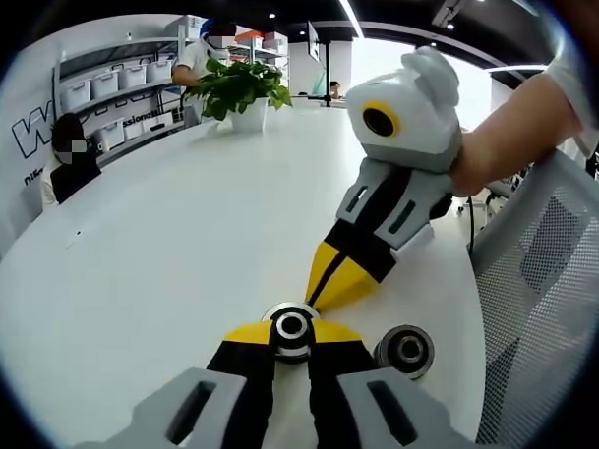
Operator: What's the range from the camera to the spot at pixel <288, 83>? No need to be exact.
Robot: 434 cm.
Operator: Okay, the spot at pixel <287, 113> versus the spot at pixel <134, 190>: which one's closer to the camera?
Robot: The spot at pixel <134, 190>.
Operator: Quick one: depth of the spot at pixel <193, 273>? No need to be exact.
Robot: 18 cm.
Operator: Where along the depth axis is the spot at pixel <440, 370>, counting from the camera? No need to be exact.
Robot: 10 cm.
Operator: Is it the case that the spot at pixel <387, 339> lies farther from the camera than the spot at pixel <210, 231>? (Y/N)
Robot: N.
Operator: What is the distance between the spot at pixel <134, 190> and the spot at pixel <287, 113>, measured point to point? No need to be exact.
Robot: 101 cm.
